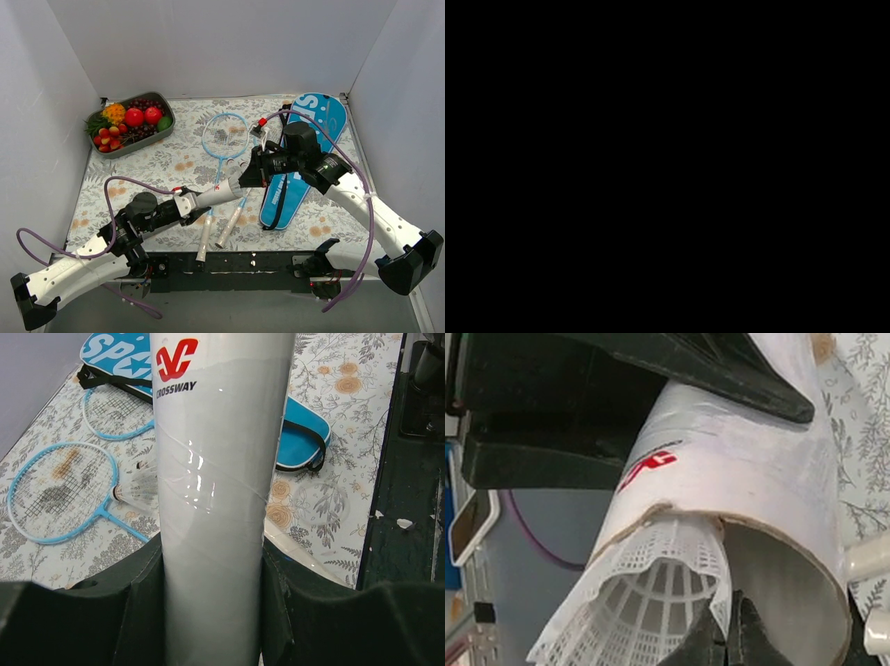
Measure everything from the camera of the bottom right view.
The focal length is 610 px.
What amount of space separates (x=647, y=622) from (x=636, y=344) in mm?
109

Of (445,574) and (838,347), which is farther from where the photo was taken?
(445,574)

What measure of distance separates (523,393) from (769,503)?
134 mm

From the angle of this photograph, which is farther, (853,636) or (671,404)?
(853,636)

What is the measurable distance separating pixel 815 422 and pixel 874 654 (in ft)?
0.697

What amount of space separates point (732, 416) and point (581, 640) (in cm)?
9.6

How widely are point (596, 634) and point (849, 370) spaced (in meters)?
0.375

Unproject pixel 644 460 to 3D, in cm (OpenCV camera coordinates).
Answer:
(-0.6, -1.1, 18.2)

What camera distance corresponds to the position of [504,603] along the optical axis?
2.711 feet

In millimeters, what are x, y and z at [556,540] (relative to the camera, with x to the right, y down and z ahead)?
(-133, 51, 755)

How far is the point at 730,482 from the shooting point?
15.7 cm

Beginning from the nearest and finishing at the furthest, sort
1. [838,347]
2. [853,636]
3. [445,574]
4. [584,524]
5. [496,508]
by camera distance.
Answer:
1. [853,636]
2. [838,347]
3. [584,524]
4. [496,508]
5. [445,574]

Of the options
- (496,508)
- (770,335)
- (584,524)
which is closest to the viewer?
(770,335)

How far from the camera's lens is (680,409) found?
0.706 ft

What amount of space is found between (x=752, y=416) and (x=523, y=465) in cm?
9.2

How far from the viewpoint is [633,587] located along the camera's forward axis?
0.536 feet

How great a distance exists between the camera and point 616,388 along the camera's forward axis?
0.891 ft

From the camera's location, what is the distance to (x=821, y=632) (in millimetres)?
161

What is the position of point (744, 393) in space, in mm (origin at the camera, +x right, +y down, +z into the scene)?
(29, -39, 225)

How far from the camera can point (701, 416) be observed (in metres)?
0.207

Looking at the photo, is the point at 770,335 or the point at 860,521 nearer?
the point at 770,335

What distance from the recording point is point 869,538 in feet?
1.336

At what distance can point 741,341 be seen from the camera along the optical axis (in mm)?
253
